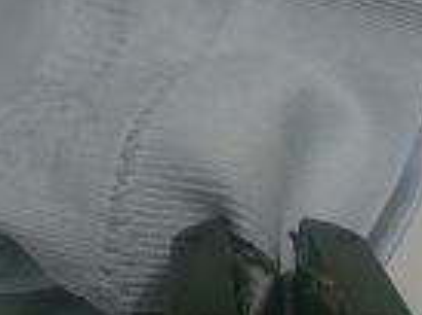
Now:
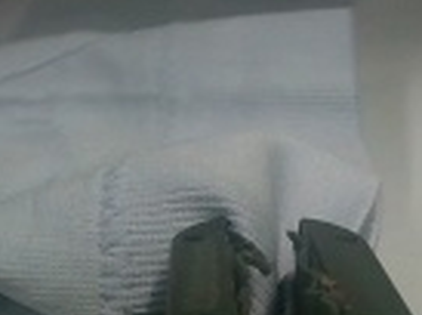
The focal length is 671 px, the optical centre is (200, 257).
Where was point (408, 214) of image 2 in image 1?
out of view
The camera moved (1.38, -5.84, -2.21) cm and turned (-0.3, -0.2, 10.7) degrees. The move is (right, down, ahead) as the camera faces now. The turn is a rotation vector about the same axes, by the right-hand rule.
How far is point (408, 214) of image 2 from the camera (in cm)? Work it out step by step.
Match in image 1: out of view, so can't triangulate
Depth by eye ≈ 22.1 cm
